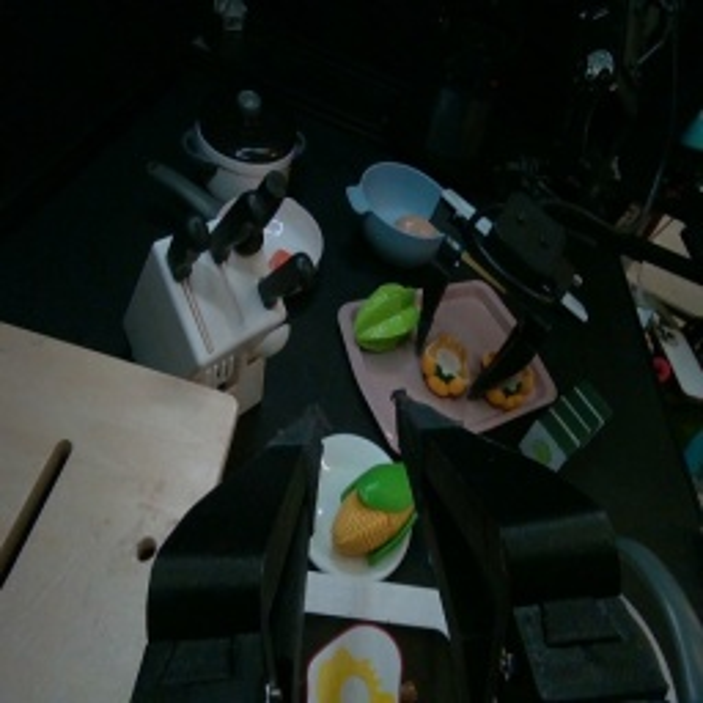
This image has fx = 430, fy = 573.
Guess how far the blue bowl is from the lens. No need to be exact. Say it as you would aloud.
Fifty-five centimetres
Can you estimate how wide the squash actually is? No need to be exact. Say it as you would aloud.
Five centimetres
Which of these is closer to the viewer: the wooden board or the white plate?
The wooden board
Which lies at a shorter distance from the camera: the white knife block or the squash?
The white knife block
